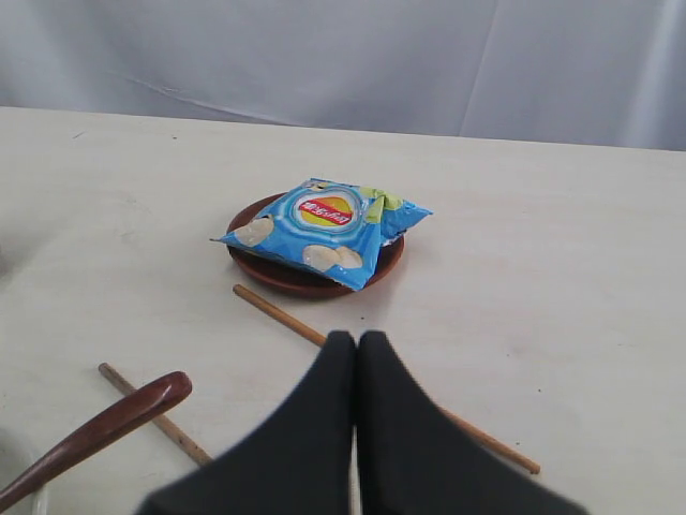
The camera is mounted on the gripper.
Q: Camera distance of the surface at (308, 259), in centimeters? Reply in plain English.
A: The camera is 37.4 cm from the surface at (308, 259).
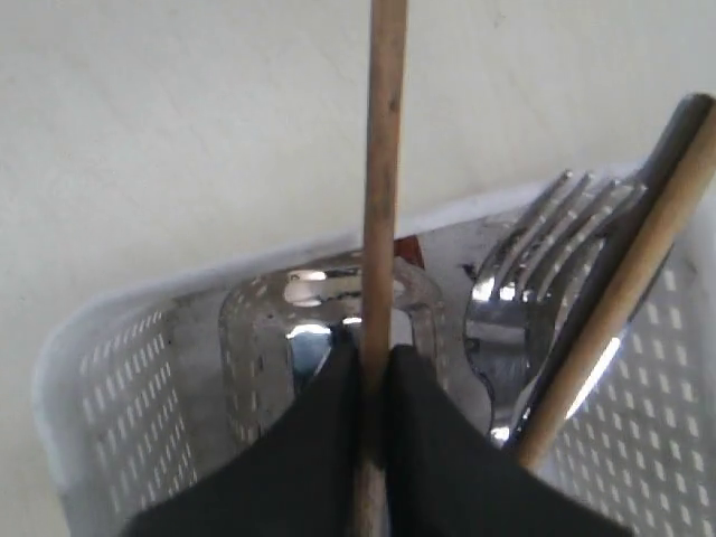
Q: Camera distance of the surface at (286, 196), in centimeters? Reply in plain English.
A: The camera is 19.3 cm from the surface at (286, 196).
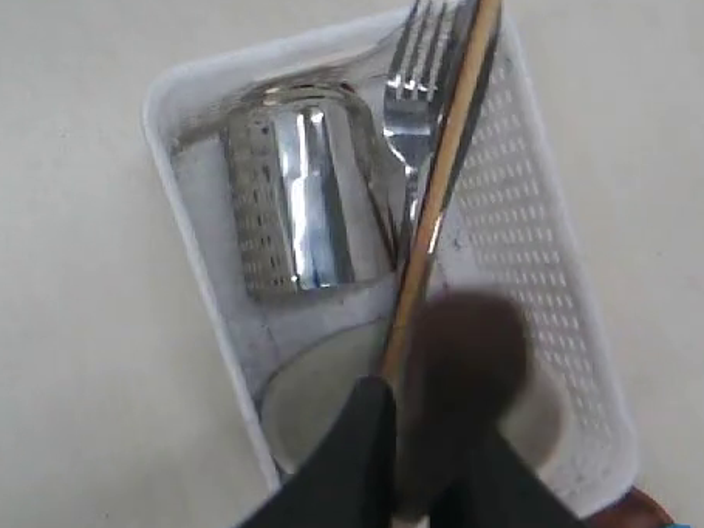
Q: Camera distance of the surface at (659, 377), in centimeters? Reply in plain English.
A: The camera is 43.4 cm from the surface at (659, 377).
